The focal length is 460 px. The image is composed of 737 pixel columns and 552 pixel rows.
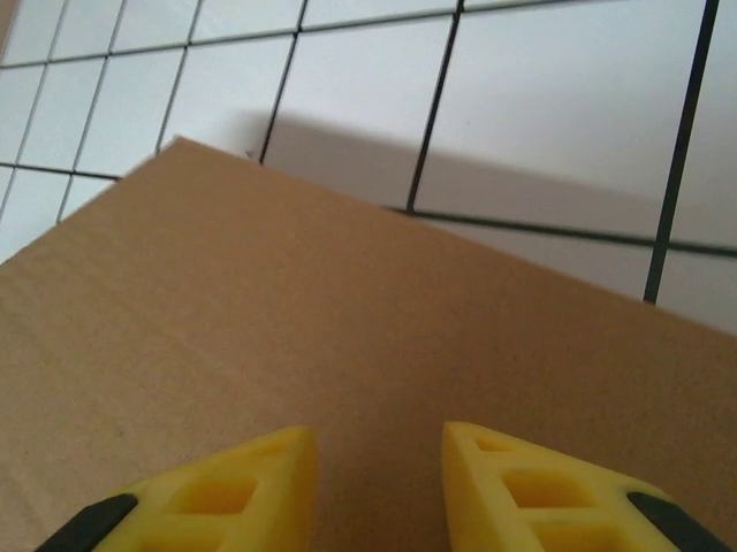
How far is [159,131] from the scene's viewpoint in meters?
0.312

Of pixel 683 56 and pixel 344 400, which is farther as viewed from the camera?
pixel 683 56

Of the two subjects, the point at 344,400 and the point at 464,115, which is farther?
the point at 464,115

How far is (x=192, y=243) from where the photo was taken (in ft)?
0.506

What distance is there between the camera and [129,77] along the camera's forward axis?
0.343m

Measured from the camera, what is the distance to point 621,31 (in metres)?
0.177

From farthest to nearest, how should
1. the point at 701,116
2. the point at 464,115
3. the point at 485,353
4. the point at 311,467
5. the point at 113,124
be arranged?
1. the point at 113,124
2. the point at 464,115
3. the point at 701,116
4. the point at 485,353
5. the point at 311,467

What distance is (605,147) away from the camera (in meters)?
0.172

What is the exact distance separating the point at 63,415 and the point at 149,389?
0.027 m

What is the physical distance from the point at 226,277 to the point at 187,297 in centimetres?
1.4

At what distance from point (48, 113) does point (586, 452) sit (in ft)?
1.574

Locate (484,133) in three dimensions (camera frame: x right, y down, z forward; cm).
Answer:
(5.0, -6.4, 19.7)

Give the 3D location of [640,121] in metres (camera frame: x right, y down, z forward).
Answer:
(0.102, -0.059, 0.168)

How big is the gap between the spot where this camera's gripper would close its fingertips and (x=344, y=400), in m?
0.022

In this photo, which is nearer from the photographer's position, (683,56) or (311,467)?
(311,467)

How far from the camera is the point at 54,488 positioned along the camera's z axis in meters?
0.117

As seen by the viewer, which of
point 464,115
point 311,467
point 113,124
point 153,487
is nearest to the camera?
point 153,487

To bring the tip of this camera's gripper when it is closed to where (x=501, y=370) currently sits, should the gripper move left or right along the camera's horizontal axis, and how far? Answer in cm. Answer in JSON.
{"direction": "right", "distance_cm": 3.0}

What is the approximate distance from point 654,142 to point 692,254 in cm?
4.4

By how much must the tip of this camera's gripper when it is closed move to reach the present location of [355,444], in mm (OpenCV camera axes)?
(-5, 4, 14)

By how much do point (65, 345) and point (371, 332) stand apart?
3.89 inches

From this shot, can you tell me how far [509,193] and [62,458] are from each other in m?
0.176

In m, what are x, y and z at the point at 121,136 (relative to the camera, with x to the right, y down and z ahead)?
(-0.183, -0.107, 0.334)

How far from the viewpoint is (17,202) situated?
0.394 meters

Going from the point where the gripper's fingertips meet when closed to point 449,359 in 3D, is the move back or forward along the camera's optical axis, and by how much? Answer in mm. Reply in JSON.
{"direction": "forward", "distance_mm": 21}

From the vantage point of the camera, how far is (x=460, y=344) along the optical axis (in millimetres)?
115

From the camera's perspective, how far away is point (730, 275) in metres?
0.147
